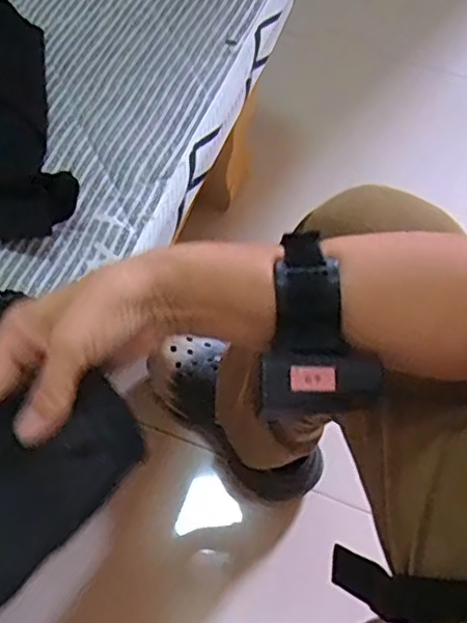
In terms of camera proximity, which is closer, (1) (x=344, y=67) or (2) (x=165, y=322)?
(2) (x=165, y=322)

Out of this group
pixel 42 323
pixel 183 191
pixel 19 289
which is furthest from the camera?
pixel 183 191

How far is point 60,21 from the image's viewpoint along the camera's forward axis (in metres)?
0.58

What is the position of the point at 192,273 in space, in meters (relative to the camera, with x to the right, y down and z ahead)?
(-0.022, -0.021, 0.350)

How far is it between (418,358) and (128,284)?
6.74 inches

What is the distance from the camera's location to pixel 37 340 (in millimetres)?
341

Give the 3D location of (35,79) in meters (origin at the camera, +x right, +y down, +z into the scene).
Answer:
(-0.167, -0.197, 0.528)

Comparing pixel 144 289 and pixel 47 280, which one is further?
pixel 47 280

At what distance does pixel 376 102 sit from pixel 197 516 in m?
1.06

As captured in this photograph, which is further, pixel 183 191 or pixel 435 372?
pixel 183 191

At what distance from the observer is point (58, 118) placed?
20.50 inches

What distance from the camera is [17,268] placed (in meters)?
0.46

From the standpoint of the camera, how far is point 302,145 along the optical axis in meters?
1.71

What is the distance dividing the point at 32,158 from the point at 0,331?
205 mm

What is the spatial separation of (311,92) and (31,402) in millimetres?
1509

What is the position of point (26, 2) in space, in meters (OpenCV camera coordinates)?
(-0.197, -0.294, 0.588)

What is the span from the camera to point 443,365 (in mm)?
379

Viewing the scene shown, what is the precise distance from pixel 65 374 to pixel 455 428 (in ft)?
0.79

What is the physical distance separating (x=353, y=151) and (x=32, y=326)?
1.47 metres

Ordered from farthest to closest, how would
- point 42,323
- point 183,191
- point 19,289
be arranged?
point 183,191 > point 19,289 > point 42,323

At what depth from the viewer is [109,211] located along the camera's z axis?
479 millimetres

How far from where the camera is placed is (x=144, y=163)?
501 millimetres

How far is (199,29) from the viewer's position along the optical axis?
572mm
